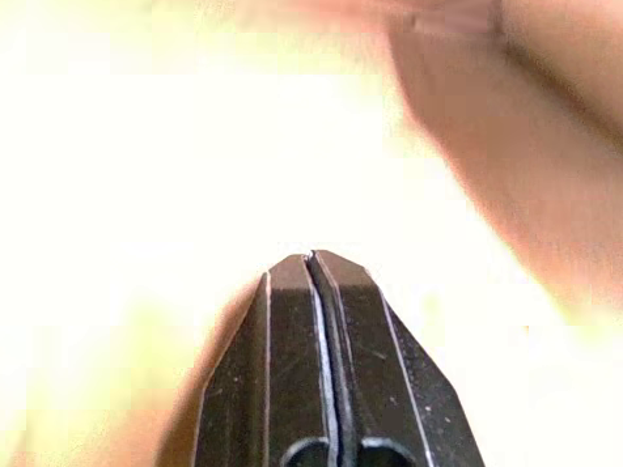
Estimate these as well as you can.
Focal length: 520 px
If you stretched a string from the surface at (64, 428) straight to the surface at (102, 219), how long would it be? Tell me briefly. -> About 1.4 in apart.
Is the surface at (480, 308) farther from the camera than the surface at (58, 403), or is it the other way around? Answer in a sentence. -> The surface at (480, 308), it's more distant.
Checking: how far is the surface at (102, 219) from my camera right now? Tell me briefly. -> Roughly 3.7 in.
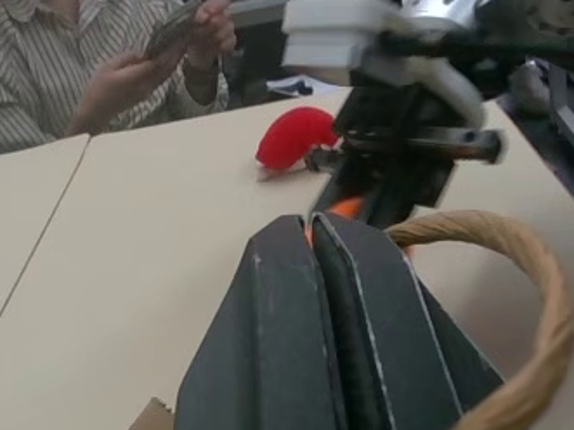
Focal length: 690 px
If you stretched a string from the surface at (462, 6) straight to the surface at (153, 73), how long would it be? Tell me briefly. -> About 25.8 in apart.
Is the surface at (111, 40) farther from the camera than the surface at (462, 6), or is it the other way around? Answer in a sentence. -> The surface at (111, 40), it's more distant.
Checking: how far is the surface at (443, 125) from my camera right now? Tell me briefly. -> Roughly 12.8 in.
